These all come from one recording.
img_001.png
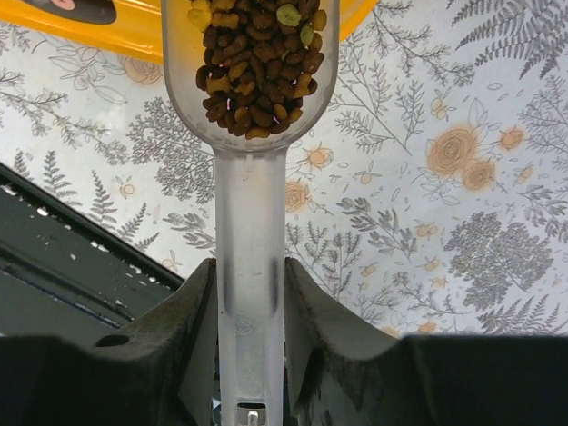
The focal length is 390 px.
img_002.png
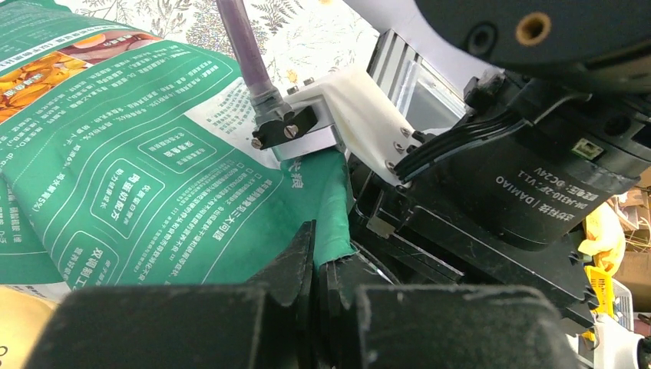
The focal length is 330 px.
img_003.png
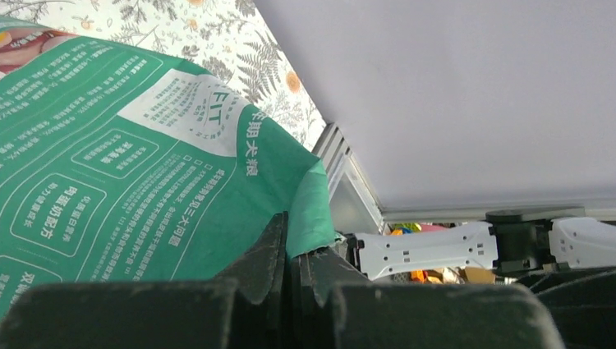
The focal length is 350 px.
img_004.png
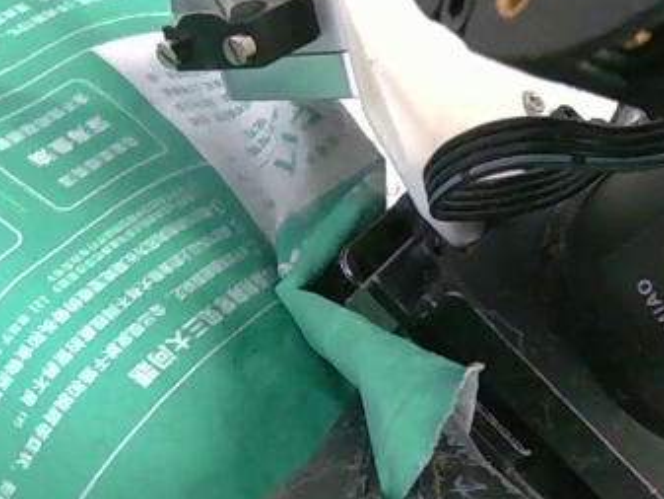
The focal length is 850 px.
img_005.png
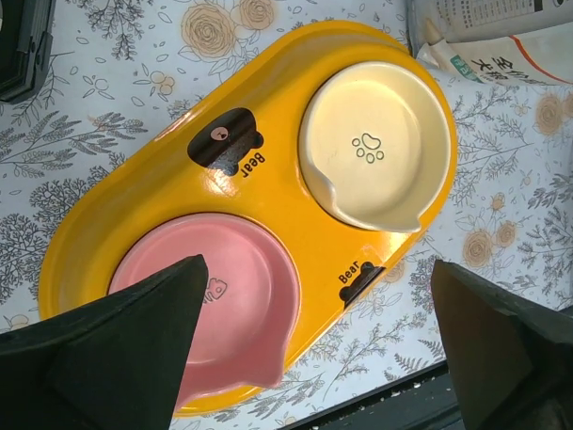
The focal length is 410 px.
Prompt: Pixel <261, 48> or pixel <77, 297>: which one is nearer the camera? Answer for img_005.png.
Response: When pixel <261, 48> and pixel <77, 297> are compared by distance to the camera, the closer is pixel <77, 297>.

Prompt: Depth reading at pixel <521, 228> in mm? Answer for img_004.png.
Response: Pixel <521, 228> is at a depth of 151 mm.

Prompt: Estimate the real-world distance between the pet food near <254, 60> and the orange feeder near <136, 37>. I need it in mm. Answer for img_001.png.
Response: The pet food near <254, 60> and the orange feeder near <136, 37> are 146 mm apart.

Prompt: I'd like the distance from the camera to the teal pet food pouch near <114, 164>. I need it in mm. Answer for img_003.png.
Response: The camera sees the teal pet food pouch near <114, 164> at a depth of 168 mm.

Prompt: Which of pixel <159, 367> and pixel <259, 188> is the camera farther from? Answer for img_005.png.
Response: Of the two, pixel <159, 367> and pixel <259, 188>, the farther is pixel <259, 188>.

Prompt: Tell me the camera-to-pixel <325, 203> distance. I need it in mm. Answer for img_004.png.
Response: Relative to the camera, pixel <325, 203> sits at a depth of 172 mm.

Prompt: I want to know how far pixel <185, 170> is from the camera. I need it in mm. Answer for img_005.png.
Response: Relative to the camera, pixel <185, 170> sits at a depth of 273 mm.

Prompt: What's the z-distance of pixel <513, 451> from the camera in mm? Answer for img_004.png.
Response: The depth of pixel <513, 451> is 149 mm.

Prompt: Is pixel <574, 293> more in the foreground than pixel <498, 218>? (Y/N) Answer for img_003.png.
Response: Y

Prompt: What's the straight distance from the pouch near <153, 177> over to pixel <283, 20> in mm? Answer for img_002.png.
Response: A string stretched from the pouch near <153, 177> to pixel <283, 20> would measure 439 mm.

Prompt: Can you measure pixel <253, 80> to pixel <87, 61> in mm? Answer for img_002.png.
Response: The distance from pixel <253, 80> to pixel <87, 61> is 100 mm.

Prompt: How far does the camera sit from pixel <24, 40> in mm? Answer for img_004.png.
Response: Pixel <24, 40> is at a depth of 205 mm.

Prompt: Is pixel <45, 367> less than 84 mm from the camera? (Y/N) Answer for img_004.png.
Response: N

